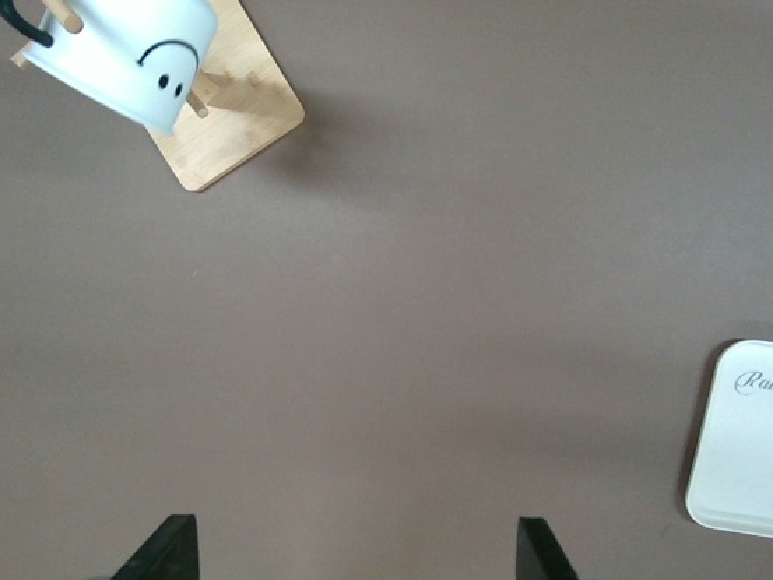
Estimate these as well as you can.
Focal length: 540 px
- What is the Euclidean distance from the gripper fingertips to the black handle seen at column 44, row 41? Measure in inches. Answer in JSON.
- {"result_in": 12.5}
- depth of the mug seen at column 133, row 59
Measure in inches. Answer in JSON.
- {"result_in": 12.3}
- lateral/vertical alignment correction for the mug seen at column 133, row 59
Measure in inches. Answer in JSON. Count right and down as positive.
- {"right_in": -5.5, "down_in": -8.4}
